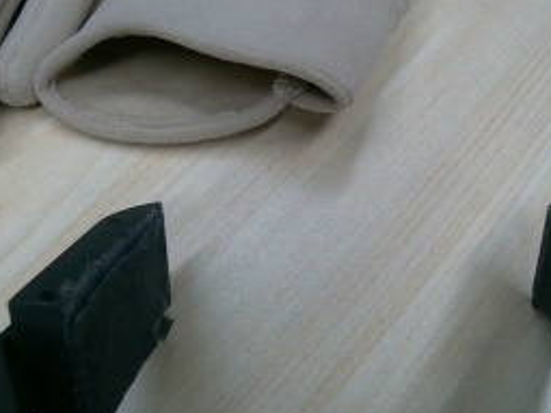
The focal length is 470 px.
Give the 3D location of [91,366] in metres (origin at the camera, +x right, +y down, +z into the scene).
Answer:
(-0.024, 0.021, 0.064)

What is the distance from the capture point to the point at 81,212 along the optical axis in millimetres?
119

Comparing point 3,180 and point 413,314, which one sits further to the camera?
point 3,180

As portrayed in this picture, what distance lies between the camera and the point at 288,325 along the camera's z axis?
0.10 metres

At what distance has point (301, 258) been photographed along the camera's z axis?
10.9 centimetres

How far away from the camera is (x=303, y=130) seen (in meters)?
0.13

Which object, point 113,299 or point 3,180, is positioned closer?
point 113,299

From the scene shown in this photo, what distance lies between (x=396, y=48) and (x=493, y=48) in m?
0.03

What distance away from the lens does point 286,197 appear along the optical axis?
117 millimetres

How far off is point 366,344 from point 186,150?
6.7 cm

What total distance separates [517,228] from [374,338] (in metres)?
0.04

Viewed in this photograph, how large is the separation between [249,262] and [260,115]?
0.04m

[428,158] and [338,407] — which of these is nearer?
[338,407]

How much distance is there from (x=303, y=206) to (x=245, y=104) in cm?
3.4

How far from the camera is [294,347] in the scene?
100mm

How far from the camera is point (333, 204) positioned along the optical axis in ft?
0.38

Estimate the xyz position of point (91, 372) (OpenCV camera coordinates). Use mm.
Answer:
(-24, 22, 64)

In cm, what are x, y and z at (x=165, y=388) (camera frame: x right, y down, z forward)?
(-2.2, 3.7, 9.9)

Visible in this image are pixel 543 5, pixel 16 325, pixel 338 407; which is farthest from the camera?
pixel 543 5

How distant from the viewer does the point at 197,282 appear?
0.11m

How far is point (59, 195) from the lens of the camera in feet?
0.40

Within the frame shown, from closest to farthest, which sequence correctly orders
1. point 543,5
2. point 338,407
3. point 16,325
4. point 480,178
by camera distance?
point 16,325 < point 338,407 < point 480,178 < point 543,5

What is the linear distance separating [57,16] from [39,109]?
1.03 inches
